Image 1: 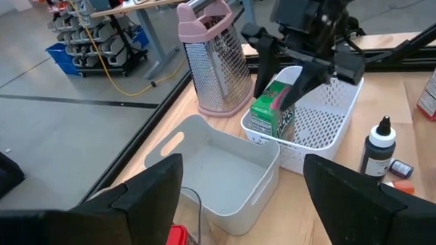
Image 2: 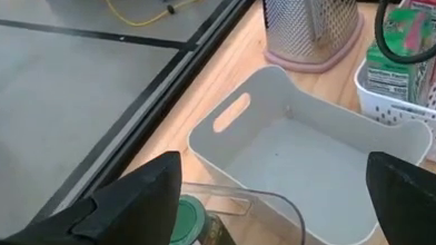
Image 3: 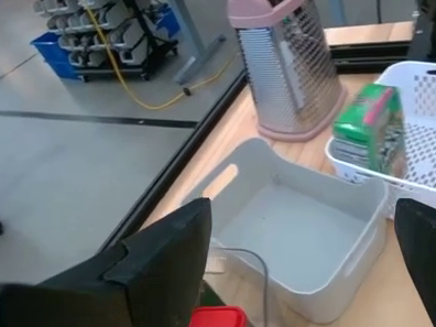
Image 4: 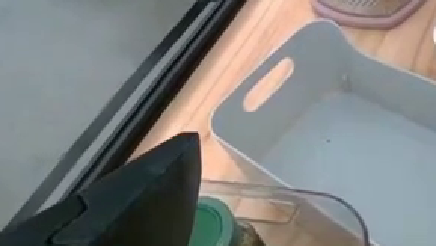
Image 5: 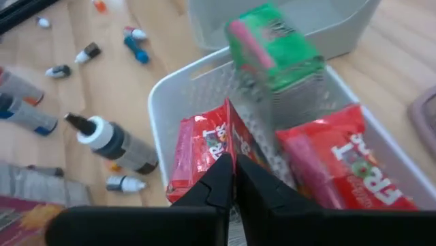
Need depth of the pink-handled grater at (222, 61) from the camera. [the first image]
490 mm
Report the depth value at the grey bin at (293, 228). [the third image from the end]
418 mm
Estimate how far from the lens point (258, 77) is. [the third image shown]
503 mm
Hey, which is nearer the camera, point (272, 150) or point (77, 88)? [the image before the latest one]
point (272, 150)
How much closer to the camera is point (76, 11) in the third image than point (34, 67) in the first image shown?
1181 mm
